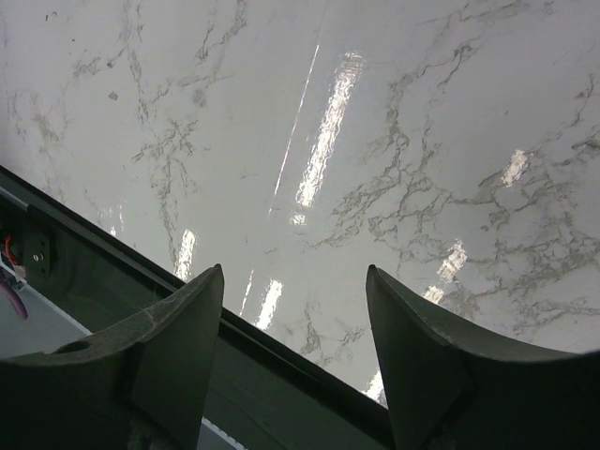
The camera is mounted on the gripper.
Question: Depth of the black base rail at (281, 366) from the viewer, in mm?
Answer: around 329 millimetres

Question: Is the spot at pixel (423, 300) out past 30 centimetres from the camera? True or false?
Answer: false

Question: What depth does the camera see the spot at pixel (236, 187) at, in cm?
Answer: around 28.6 centimetres

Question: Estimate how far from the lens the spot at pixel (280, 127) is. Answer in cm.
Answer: around 25.3 centimetres

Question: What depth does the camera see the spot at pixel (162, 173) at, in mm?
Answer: around 315 millimetres

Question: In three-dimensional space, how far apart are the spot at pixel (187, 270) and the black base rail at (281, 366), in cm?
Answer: around 12.3 centimetres

